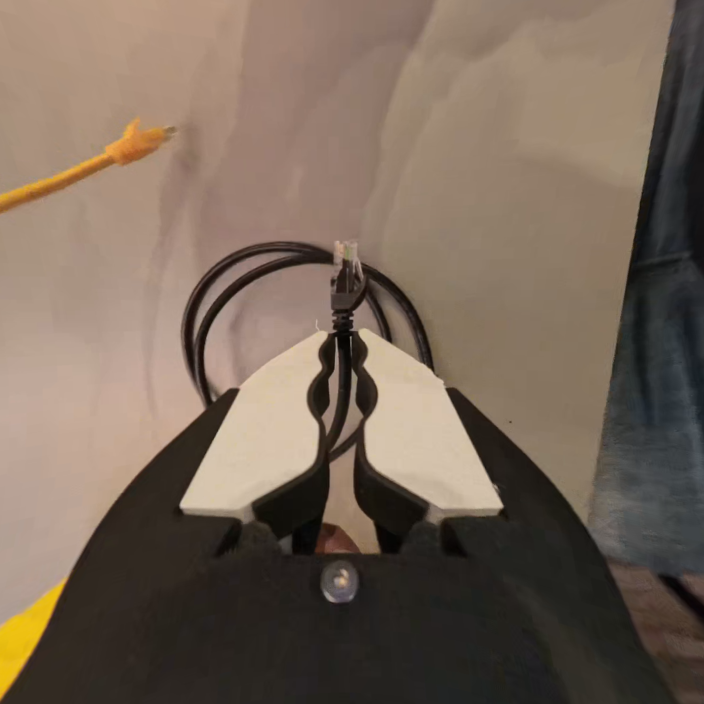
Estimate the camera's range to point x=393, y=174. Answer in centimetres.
18.7 centimetres.
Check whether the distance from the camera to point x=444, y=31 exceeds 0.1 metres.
Yes.
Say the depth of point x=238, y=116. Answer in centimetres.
18.8 centimetres.
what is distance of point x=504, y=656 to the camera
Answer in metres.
0.041 metres.
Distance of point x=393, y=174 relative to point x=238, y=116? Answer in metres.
0.097 metres.
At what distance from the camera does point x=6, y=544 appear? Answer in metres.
0.268 metres.
